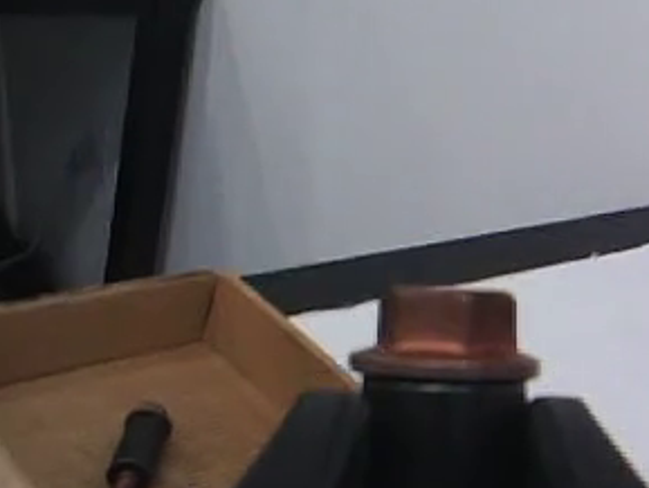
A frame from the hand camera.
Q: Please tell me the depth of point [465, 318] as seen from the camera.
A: 4.4in
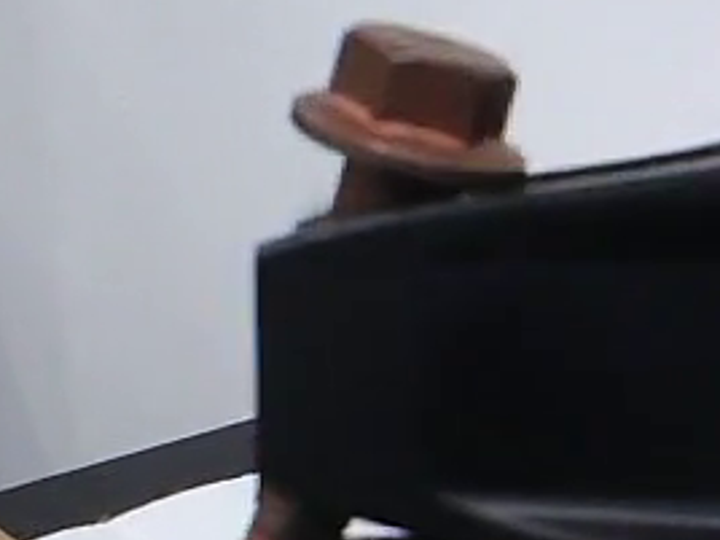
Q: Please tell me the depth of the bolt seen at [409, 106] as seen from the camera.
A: 4.2in
